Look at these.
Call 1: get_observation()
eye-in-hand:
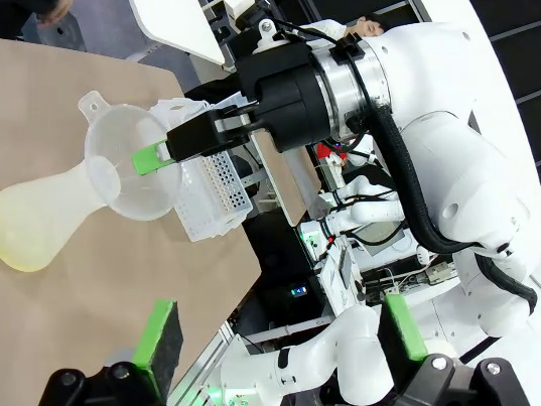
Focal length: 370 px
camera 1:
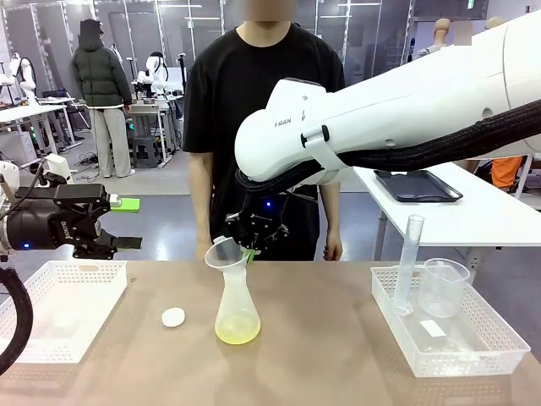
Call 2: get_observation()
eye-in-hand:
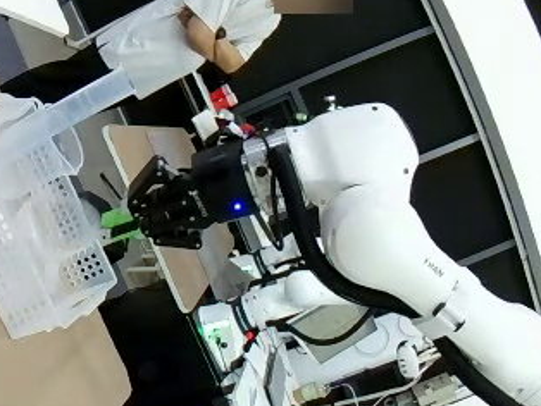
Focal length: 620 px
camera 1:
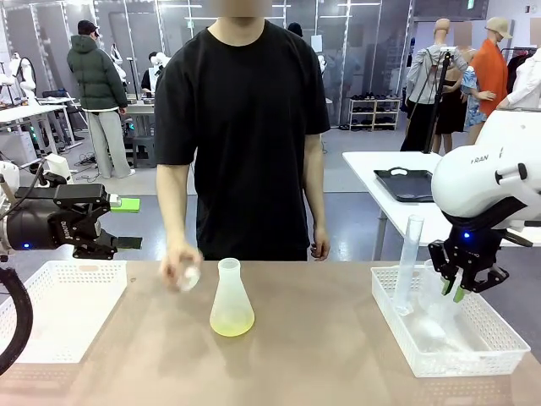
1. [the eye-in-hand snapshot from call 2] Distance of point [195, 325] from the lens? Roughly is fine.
1.77m
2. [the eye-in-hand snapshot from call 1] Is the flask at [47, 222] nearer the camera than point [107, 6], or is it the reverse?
the flask at [47, 222]
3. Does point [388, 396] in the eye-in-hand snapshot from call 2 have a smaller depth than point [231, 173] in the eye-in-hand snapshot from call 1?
no
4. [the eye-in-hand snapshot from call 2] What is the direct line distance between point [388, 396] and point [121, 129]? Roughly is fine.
3.37m
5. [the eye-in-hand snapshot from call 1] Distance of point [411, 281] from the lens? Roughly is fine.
4.36m
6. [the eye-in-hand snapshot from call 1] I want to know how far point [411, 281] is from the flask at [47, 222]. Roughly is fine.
4.62m
